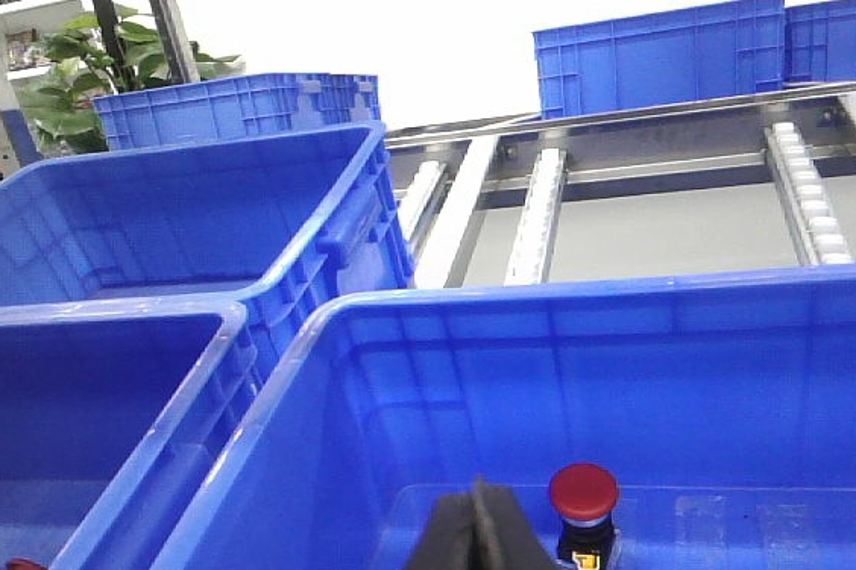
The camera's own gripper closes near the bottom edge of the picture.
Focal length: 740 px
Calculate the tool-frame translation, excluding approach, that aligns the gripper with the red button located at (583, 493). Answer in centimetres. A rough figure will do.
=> Right by 6 cm / down by 15 cm
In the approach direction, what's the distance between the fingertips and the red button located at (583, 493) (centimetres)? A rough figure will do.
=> 25 cm
